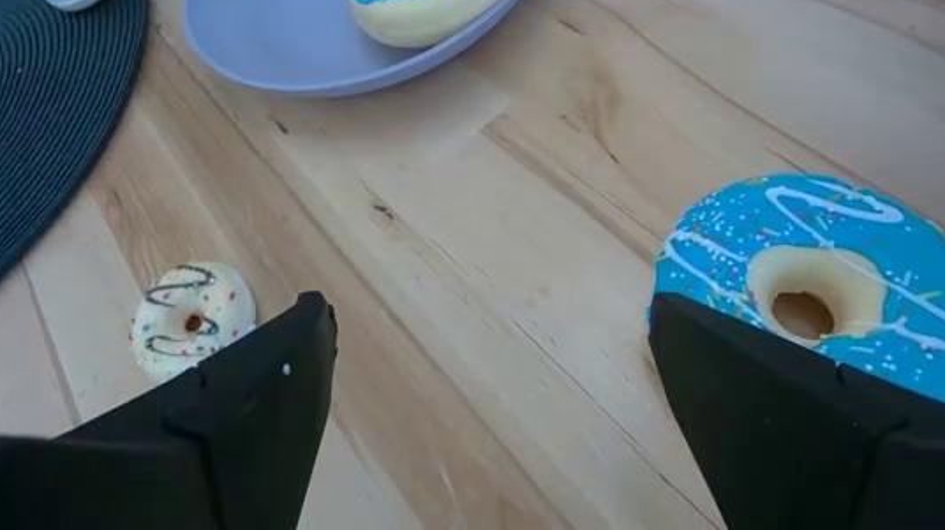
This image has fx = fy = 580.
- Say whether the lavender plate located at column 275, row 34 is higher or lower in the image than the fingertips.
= higher
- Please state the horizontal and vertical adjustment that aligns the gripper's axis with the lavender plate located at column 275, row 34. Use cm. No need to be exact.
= 10 to the left, then 4 up
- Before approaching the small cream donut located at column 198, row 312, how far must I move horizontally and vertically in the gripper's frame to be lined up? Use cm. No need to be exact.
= 10 to the left, then 5 down
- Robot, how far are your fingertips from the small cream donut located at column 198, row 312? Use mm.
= 148
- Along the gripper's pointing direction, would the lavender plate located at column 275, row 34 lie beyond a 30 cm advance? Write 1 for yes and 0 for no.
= 0
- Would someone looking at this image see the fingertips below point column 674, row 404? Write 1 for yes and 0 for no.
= 0
